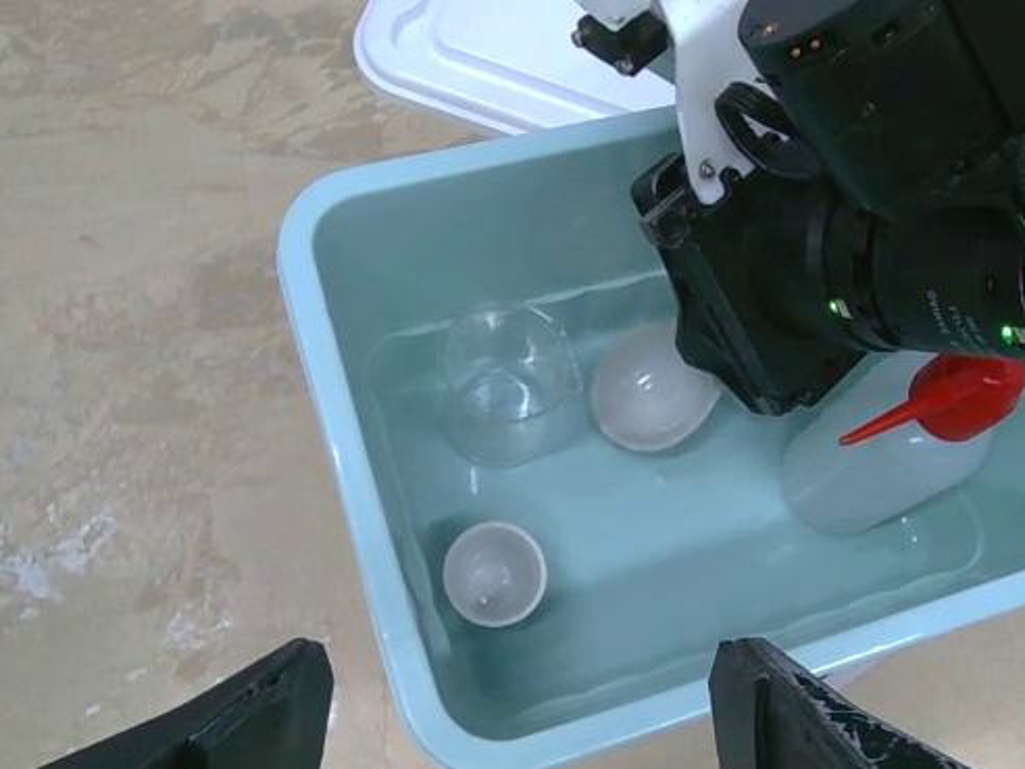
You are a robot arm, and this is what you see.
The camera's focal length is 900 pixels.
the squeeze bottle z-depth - 36.0 centimeters
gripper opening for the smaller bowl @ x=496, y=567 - 4.5 centimeters
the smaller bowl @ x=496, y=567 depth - 39.3 centimeters
